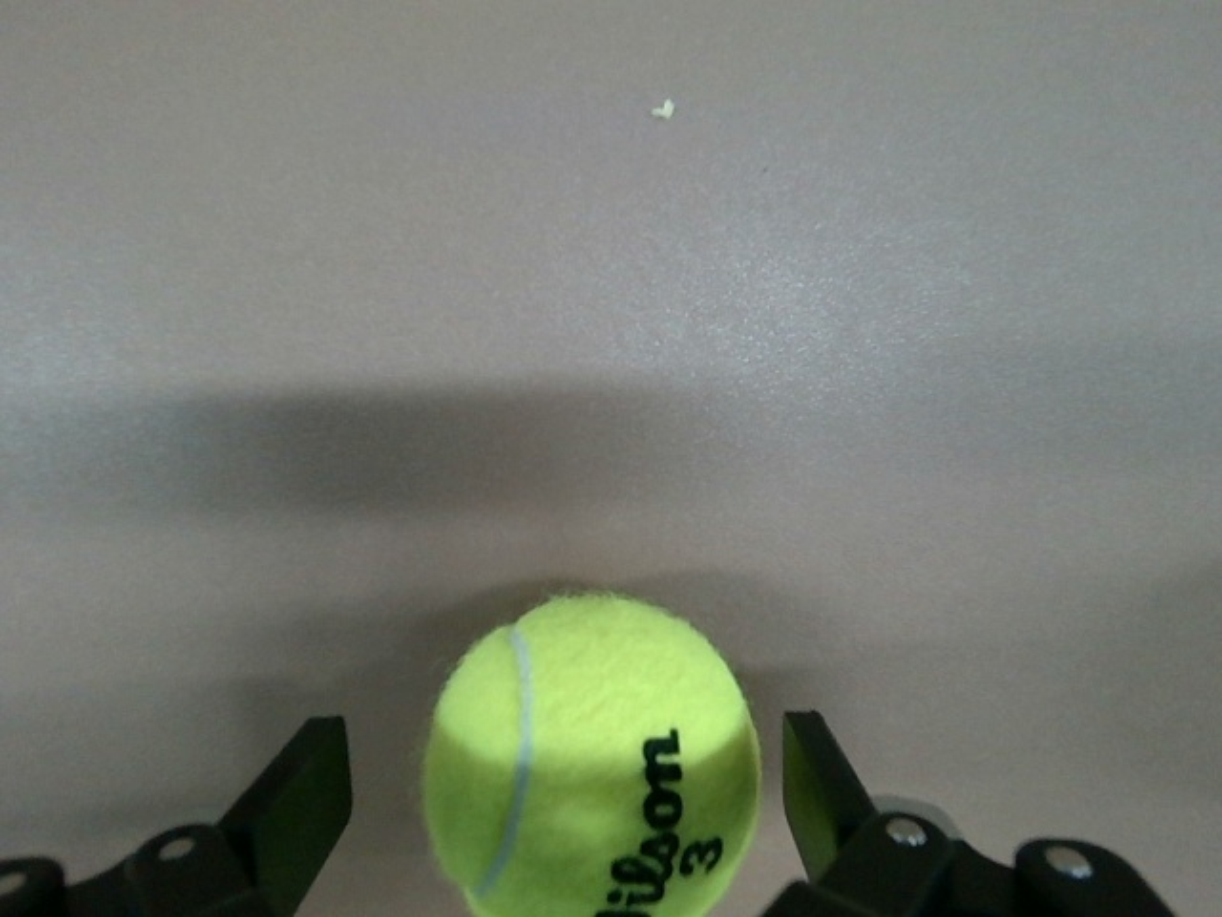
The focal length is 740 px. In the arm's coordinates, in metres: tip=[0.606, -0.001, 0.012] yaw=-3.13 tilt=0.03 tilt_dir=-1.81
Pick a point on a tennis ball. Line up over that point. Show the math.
Tennis ball: at (592, 753)
Spot straight below the gripper: (567, 730)
Gap right in the image ≈ 0.006 m
Gap up in the image ≈ 0.015 m, after correcting for the viewing angle (in raw pixels, the point is below the landing spot)
Image right, in the arm's axes = (cos(yaw), sin(yaw)) = (cos(-3.13), sin(-3.13)) = (-1.000, -0.012)
Image up, in the arm's axes = (-sin(yaw), cos(yaw)) = (0.012, -1.000)
Move = gap right × image right + gap up × image up = 0.006 × (-1.000, -0.012) + 0.015 × (0.012, -1.000) = (-0.006, -0.015) m
Goal = tip + move = (0.606, -0.001) + (-0.006, -0.015) = (0.600, -0.016) m
Distance to move = √((-0.006)² + (-0.015)²) = 0.016 m
Lined up to begin with (within 0.02 m)? 0.016 < 0.02, so yes
